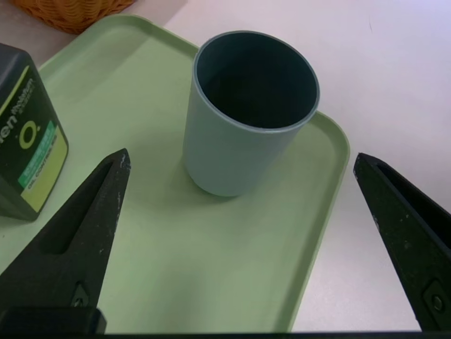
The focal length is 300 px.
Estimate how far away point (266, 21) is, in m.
0.360
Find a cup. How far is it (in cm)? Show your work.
Pixel: (254, 94)
Edge pixels: (242, 193), (262, 33)
Apparent size = sqrt((262 - 242)**2 + (193 - 33)**2) = 161 px
Real size ~ 10.9 cm
Distance = focal length * real size / apparent size = 300 * 10.9 / 161 = 20.3 cm
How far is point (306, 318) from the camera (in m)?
0.215
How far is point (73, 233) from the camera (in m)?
0.082
